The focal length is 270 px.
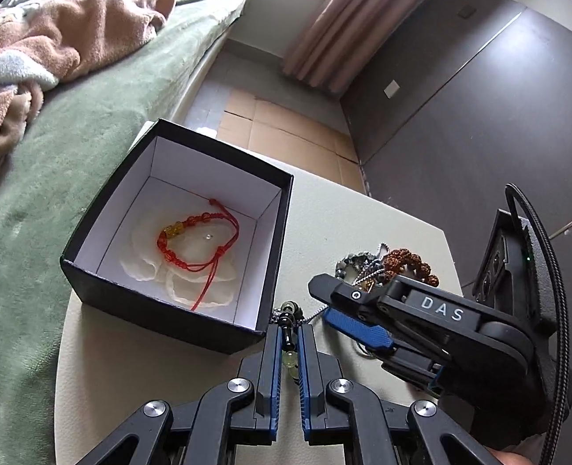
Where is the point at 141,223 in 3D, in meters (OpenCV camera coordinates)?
(-0.102, -0.009, 0.174)

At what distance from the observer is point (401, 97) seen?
109.5 centimetres

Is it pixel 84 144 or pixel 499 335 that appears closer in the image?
pixel 499 335

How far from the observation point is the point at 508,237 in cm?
12.7

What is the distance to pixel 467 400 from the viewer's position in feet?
0.321

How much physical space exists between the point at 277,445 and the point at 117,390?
0.108 metres

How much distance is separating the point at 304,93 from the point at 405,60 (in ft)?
2.041

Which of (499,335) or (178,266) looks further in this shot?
(178,266)

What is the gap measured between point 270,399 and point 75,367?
126 millimetres

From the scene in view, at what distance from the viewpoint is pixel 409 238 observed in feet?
1.090

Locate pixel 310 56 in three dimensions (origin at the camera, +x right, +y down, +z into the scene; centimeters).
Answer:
(13.5, -100.1, 130.0)

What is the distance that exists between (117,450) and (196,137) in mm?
174

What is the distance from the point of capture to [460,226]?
70.9cm

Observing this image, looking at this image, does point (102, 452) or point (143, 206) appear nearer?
point (102, 452)

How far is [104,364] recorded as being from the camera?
11.8cm

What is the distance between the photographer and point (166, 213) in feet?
0.613

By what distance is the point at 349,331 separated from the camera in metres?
0.191

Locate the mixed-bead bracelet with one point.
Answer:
(288, 324)
